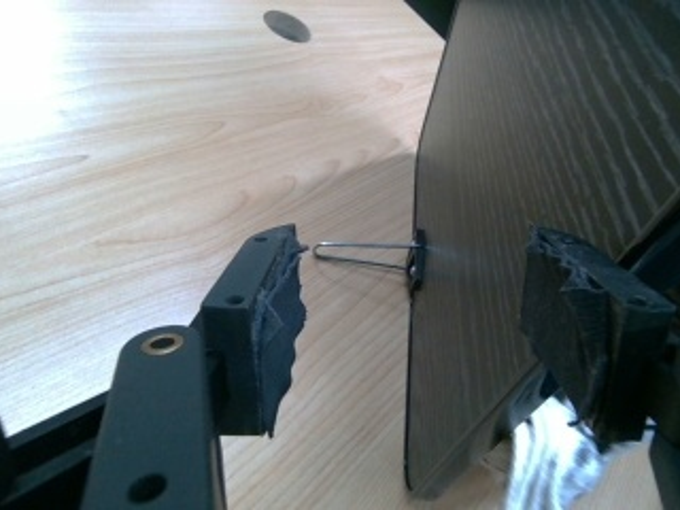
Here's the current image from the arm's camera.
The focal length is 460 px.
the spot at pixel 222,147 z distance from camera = 12.8 inches
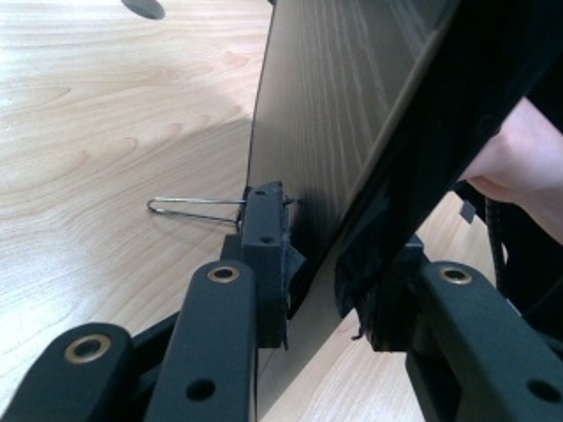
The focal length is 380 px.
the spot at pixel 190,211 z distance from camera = 11.5 inches
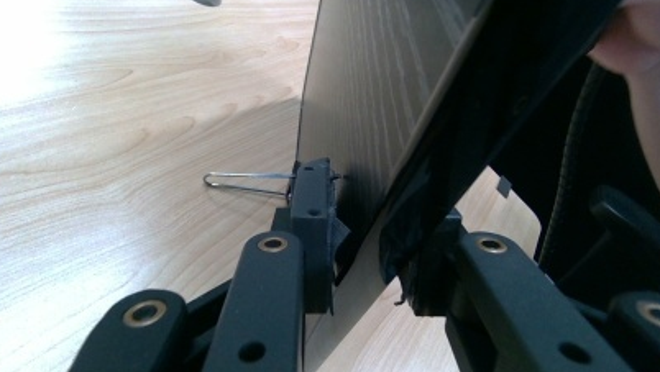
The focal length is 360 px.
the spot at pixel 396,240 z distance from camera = 3.0 inches
